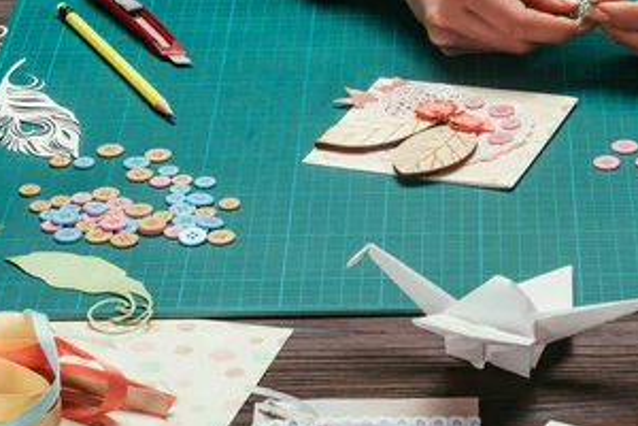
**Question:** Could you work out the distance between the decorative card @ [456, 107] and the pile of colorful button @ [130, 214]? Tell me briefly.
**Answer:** I'd say 0.20 m.

